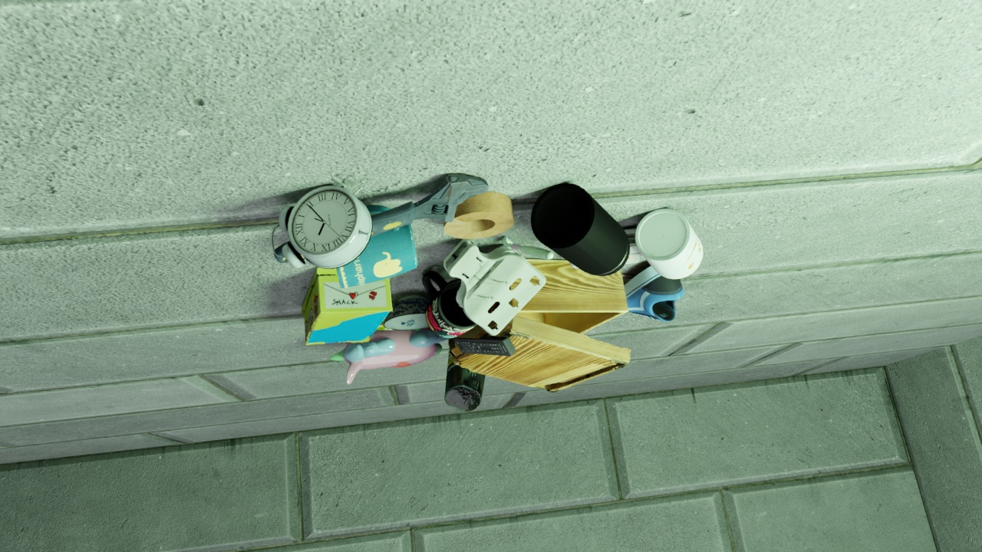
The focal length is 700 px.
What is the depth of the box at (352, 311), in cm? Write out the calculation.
Edges: (302, 306), (392, 306)
Actual size: about 15.2 cm
Size in pixels = 392 - 302 = 90 px
Distance = focal length * actual size / size in pixels = 700 * 15.2 / 90 = 118.2 cm
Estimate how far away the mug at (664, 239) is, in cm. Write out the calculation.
Edges: (645, 214), (693, 273)
Actual size: about 11.3 cm
Size in pixels = sqrt((693 - 645)^2 + (273 - 214)^2) = 76 px
Distance = focal length * actual size / size in pixels = 700 * 11.3 / 76 = 104.1 cm
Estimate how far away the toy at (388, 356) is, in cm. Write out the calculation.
Edges: (347, 369), (444, 340)
Actual size: about 20.8 cm
Size in pixels = sqrt((444 - 347)^2 + (369 - 340)^2) = 101 px
Distance = focal length * actual size / size in pixels = 700 * 20.8 / 101 = 144.2 cm
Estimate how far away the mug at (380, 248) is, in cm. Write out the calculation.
Edges: (375, 205), (375, 281)
Actual size: about 10.1 cm
Size in pixels = 281 - 205 = 76 px
Distance = focal length * actual size / size in pixels = 700 * 10.1 / 76 = 93.0 cm
